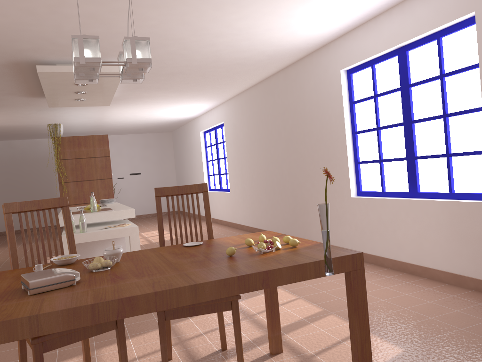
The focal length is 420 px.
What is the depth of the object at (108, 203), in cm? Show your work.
Endpoints: (100, 203), (117, 202)
Physical size ≈ 26.7 cm
Size in the image = √((117 - 100)² + (203 - 202)²) = 17 px
Distance = focal length · physical size / size in the image = 420 · 26.7 / 17 = 659.6 cm
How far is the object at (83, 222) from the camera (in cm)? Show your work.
Endpoints: (81, 209), (83, 232)
Physical size ≈ 23.9 cm
Size in the image = √((83 - 81)² + (232 - 209)²) = 23 px
Distance = focal length · physical size / size in the image = 420 · 23.9 / 23 = 436.4 cm
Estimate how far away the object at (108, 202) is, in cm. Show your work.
Endpoints: (100, 201), (115, 201)
Physical size ≈ 24.4 cm
Size in the image = 115 - 100 = 15 px
Distance = focal length · physical size / size in the image = 420 · 24.4 / 15 = 683.2 cm
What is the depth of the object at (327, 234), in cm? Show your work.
Endpoints: (327, 168), (325, 274)
Physical size ≈ 35.4 cm
Size in the image = √((327 - 325)² + (274 - 168)²) = 106 px
Distance = focal length · physical size / size in the image = 420 · 35.4 / 106 = 140.3 cm
